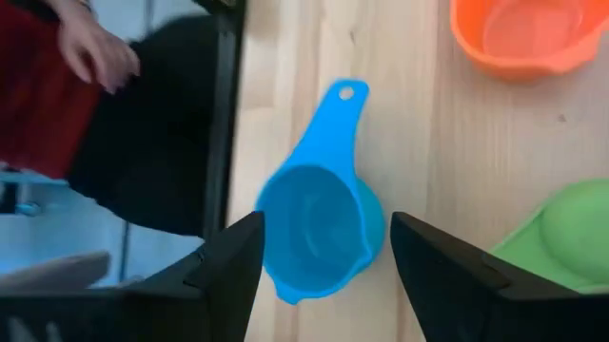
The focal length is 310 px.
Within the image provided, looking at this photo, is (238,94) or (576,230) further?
(238,94)

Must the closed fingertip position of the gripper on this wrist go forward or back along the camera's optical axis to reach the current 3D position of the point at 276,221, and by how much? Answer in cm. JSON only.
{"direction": "forward", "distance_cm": 10.8}

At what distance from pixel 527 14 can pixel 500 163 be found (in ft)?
0.29

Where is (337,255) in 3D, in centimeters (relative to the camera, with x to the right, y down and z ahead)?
(2.5, 6.1, 22.5)

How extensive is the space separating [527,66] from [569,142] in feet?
0.18

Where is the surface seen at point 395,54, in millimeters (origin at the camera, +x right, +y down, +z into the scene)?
(69, -86, 227)

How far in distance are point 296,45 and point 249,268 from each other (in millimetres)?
240

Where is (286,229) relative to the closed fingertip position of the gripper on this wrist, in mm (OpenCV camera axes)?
(-22, 23, 113)

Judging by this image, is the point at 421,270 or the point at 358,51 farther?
the point at 358,51

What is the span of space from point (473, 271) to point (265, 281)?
0.23 metres

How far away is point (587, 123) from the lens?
166 millimetres

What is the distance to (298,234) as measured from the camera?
228mm

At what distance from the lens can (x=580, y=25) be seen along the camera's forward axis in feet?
0.55

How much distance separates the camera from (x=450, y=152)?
0.20m

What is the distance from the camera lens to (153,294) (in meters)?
0.04

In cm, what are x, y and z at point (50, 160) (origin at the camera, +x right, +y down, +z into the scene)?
(-42.9, -2.0, 52.2)

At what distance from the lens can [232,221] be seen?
0.30 m

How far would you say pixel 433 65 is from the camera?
0.21 metres

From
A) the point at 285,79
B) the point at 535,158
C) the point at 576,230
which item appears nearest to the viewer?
the point at 576,230

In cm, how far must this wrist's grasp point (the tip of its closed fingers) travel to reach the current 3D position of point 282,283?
10.9

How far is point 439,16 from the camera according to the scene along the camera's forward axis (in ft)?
0.69

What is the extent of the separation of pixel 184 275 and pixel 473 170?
188 millimetres

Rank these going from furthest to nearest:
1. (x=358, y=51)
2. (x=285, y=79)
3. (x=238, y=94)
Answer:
(x=238, y=94) > (x=285, y=79) > (x=358, y=51)

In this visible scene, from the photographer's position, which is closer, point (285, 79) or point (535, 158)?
point (535, 158)

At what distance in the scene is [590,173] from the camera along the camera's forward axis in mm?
164

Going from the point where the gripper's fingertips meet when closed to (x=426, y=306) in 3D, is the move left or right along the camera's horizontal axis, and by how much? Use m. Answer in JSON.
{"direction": "right", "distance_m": 0.023}

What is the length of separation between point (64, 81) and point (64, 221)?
160.3 centimetres
